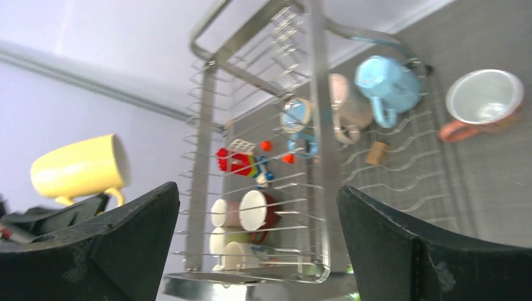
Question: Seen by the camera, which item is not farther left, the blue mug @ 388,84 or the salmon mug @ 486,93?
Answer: the salmon mug

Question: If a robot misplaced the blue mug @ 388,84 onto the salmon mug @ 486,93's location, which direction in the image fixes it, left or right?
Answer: left

